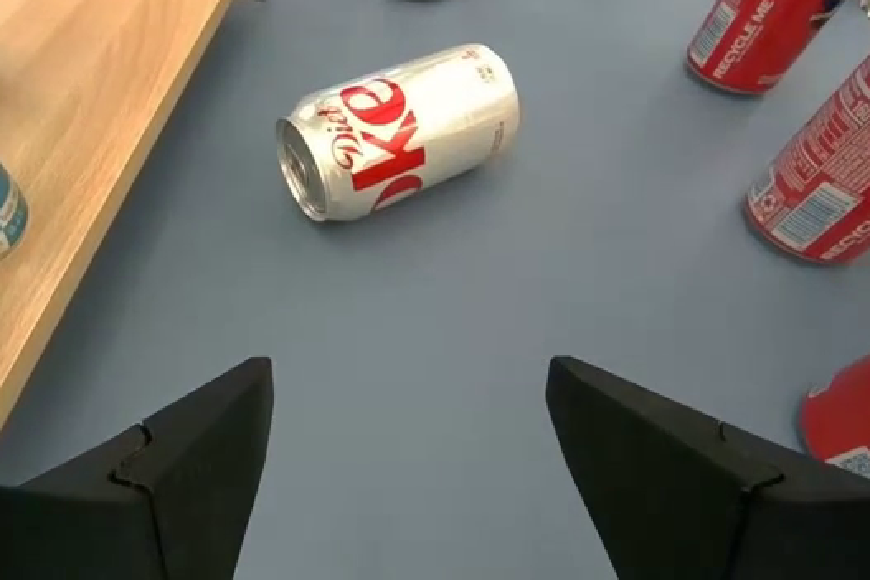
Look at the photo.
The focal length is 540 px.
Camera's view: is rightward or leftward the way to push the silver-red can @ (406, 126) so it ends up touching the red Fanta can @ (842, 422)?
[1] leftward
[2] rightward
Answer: 2
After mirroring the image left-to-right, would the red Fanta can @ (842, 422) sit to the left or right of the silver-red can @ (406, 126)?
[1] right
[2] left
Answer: 2
